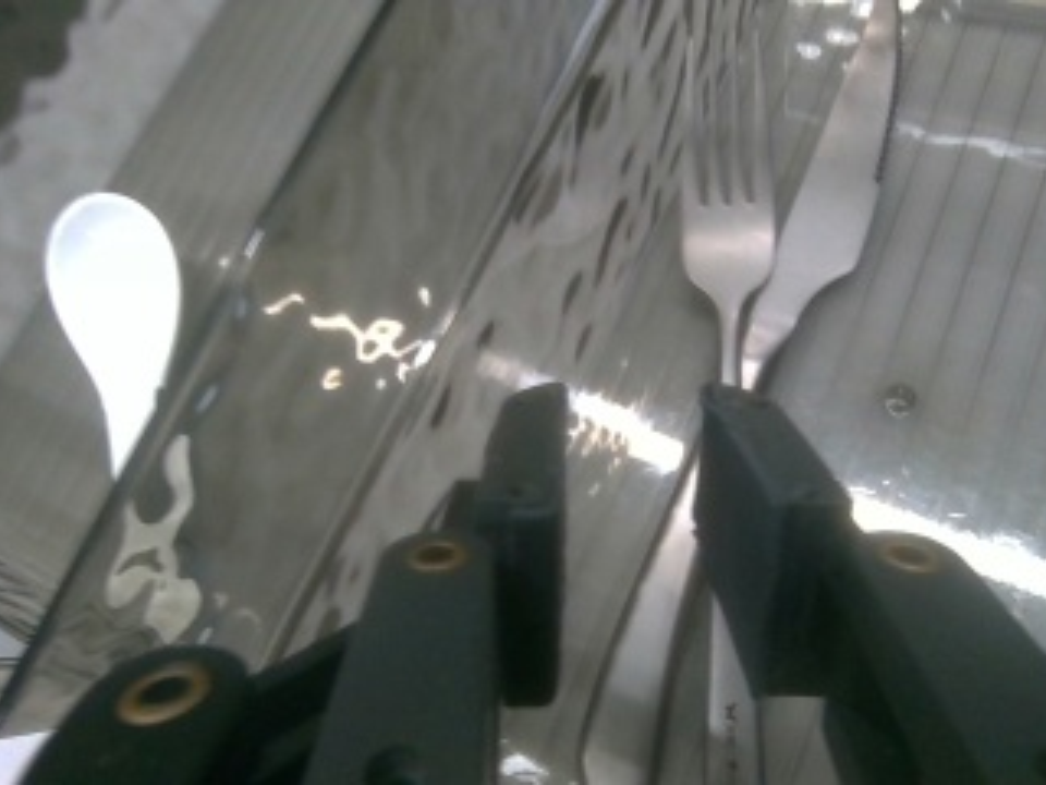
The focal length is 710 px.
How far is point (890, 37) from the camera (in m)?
0.207
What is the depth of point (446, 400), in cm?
12.7
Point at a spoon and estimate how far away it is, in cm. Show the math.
Pixel: (112, 260)
Edge pixels: (74, 345), (179, 308)
Apparent size = √((179 − 74)² + (345 − 308)²) = 111 px
True size ≈ 3.4 cm
Distance from the camera = focal length × true size ÷ apparent size = 710 × 3.4 ÷ 111 = 21.7 cm
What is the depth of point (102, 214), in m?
0.215
